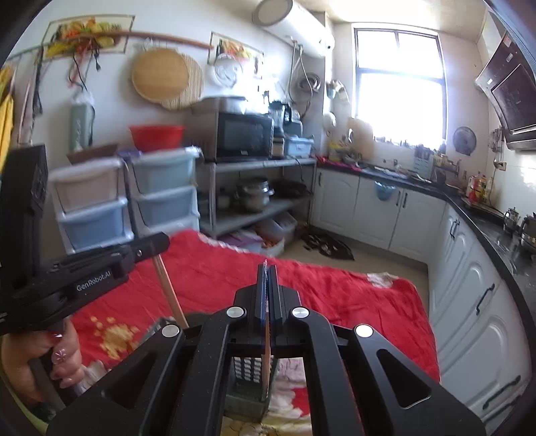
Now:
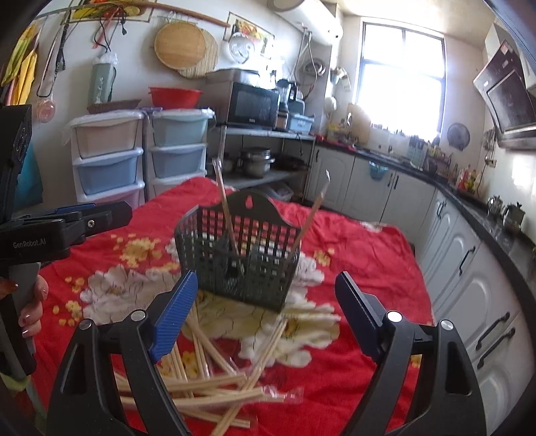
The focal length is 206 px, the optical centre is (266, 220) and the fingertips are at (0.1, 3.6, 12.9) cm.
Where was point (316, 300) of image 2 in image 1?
[303, 407]
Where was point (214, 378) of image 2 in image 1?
out of view
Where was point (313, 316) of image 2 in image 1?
[297, 426]
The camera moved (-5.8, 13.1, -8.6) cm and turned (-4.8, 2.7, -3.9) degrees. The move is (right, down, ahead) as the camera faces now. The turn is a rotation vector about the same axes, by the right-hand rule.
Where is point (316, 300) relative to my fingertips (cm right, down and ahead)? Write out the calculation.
Match in image 1: (303, 407)
Lens distortion: too large to triangulate
Estimated depth ≈ 32.6 cm
Right of the camera ≈ 8.6 cm
Down from the camera ≈ 13.5 cm
Offset = (right, down, depth) − fingertips = (8.6, 13.5, 32.6) − (0.1, 3.6, 12.9) = (8.5, 9.9, 19.7) cm
Between the fingers? no
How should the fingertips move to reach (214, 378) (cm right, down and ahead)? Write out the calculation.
Match in image 1: out of view, so can't triangulate
Estimated depth ≈ 17.7 cm
Right of the camera ≈ -5.9 cm
Down from the camera ≈ 17.9 cm
Offset = (right, down, depth) − fingertips = (-5.9, 17.9, 17.7) − (0.1, 3.6, 12.9) = (-6.0, 14.3, 4.8) cm
Between the fingers? no
